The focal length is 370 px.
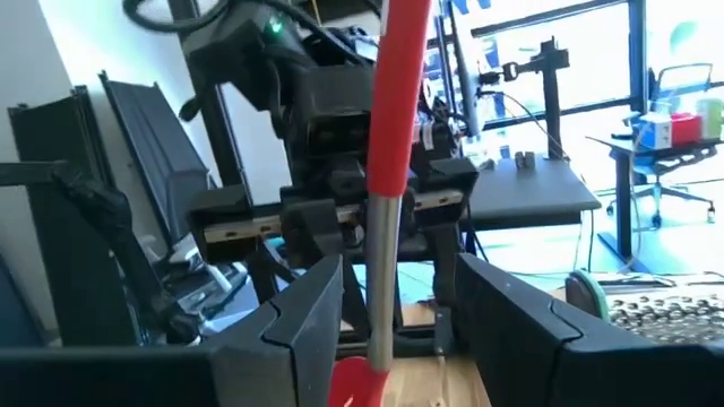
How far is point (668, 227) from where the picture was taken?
8.851 ft

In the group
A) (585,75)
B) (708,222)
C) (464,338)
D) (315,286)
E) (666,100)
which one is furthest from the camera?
(585,75)

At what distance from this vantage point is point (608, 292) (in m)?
0.51

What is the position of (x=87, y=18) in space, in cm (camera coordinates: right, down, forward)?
(-207.8, -137.4, 268.5)

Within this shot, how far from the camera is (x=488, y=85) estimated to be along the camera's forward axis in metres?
1.08

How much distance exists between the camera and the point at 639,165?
7.242 ft

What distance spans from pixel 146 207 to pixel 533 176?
2.61m

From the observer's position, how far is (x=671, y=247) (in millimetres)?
2439

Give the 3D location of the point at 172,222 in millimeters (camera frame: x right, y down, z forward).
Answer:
(-1329, 125, 2480)

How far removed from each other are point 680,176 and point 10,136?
523.9cm

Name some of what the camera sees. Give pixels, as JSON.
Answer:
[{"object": "shaft", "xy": [380, 271]}]

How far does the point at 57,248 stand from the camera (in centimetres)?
251.1

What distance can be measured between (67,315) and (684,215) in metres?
4.69

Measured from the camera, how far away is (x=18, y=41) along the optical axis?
249.1 cm

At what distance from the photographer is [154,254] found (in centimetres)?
248.5

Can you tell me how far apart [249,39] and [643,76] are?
390.7cm

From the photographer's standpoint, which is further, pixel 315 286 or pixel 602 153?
pixel 602 153

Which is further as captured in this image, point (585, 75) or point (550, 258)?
point (585, 75)
